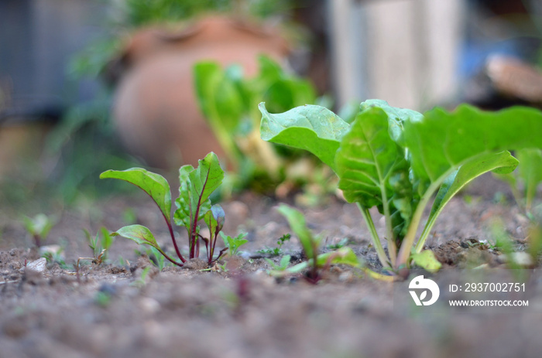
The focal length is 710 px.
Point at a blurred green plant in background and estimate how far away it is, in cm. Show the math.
Pixel: (245, 121)
Opposite edges: (214, 62), (283, 181)
Size in pixels = √((283 − 214)² + (181 − 62)²) = 138 px
Actual size ≈ 19.6 cm
Distance from the camera = focal length × actual size ÷ size in pixels = 710 × 19.6 ÷ 138 = 100.8 cm
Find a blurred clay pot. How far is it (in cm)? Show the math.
Pixel: (171, 85)
Opposite edges: (123, 142), (241, 22)
Size in pixels = √((241 − 123)² + (142 − 22)²) = 168 px
Actual size ≈ 29.6 cm
Distance from the camera = focal length × actual size ÷ size in pixels = 710 × 29.6 ÷ 168 = 125.1 cm
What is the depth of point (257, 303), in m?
0.446
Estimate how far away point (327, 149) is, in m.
0.522
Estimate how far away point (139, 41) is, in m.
1.256
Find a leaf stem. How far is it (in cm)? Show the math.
Pixel: (415, 224)
Opposite edges: (396, 267), (442, 175)
Size in pixels = √((442 − 396)² + (267 − 175)²) = 103 px
Actual size ≈ 7.6 cm
Distance from the camera = focal length × actual size ÷ size in pixels = 710 × 7.6 ÷ 103 = 52.4 cm
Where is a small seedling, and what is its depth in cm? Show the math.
Pixel: (185, 205)
Opposite edges: (103, 172), (222, 225)
Size in pixels = √((222 − 103)² + (225 − 172)²) = 130 px
Actual size ≈ 10.6 cm
Distance from the camera = focal length × actual size ÷ size in pixels = 710 × 10.6 ÷ 130 = 57.9 cm
